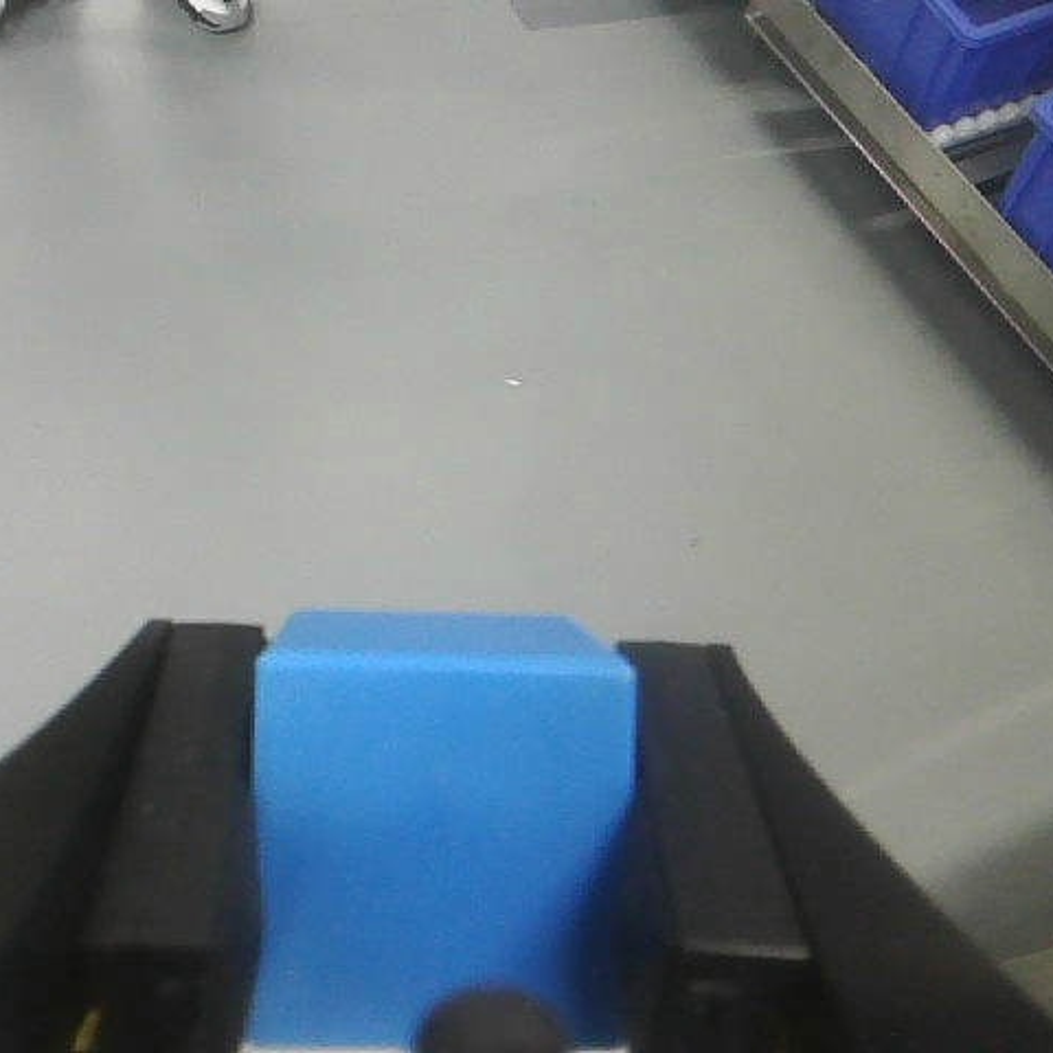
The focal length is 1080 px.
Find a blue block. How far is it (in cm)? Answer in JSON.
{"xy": [444, 812], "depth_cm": 12.1}
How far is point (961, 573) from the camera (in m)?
1.313
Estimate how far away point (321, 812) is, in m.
0.117
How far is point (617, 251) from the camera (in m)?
1.530
